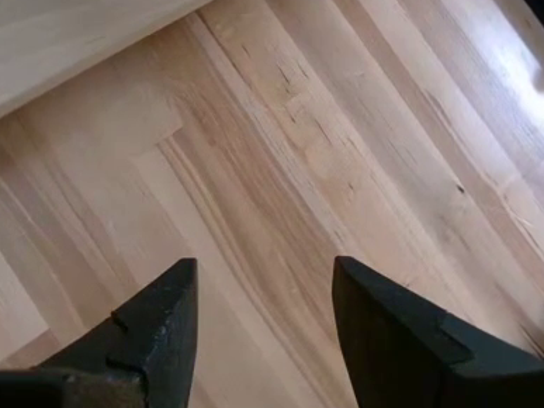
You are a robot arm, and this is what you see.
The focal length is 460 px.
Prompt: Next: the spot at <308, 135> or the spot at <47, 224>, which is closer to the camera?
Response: the spot at <47, 224>

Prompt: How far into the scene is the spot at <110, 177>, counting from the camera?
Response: about 261 mm

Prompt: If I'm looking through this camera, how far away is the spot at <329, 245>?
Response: about 293 mm

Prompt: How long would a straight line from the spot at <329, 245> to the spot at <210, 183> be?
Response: about 84 mm

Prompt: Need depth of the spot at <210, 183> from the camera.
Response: about 277 mm

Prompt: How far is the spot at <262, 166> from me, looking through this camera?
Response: about 289 mm

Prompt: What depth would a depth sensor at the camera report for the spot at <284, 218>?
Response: about 288 mm

